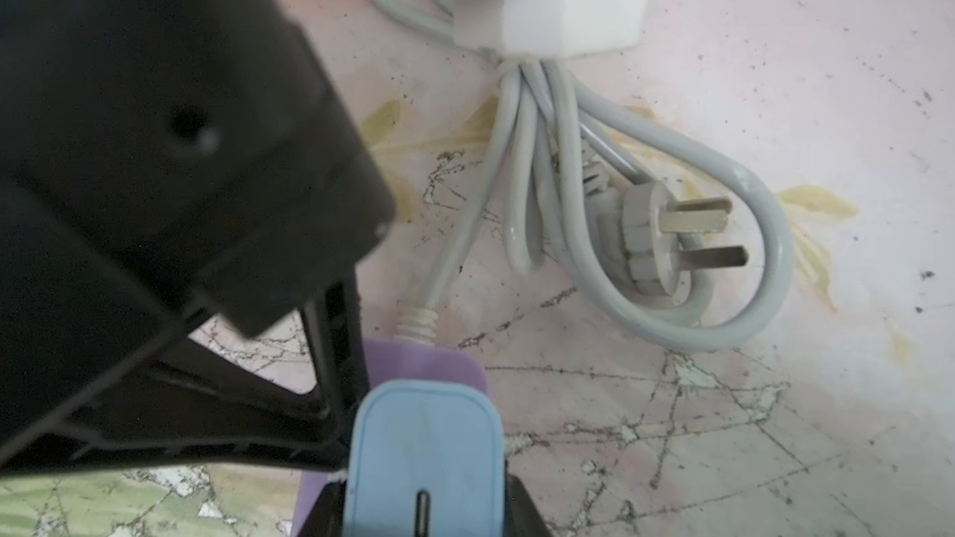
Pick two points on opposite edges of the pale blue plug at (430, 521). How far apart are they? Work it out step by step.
Physical size ~ 2.8 cm
Endpoints: (344, 518), (502, 524)
Size in pixels = sqrt((502 - 344)**2 + (524 - 518)**2) = 158 px
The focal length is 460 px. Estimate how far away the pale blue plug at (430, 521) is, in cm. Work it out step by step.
Distance = focal length * physical size / size in pixels = 460 * 2.8 / 158 = 8.2 cm
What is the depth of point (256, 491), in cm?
14.9
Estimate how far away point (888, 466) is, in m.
0.15
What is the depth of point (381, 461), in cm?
8.4
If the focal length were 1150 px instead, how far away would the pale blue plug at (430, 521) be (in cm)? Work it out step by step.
Distance = focal length * physical size / size in pixels = 1150 * 2.8 / 158 = 20.4 cm
